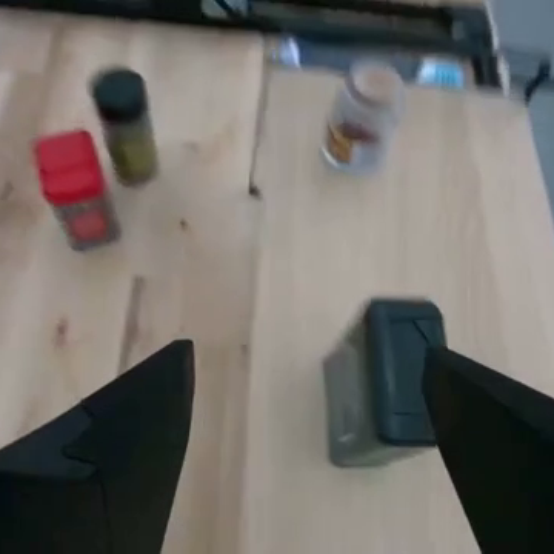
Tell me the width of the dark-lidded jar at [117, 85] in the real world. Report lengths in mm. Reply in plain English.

Around 39 mm across.

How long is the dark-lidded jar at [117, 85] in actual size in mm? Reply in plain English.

Roughly 108 mm at its longest.

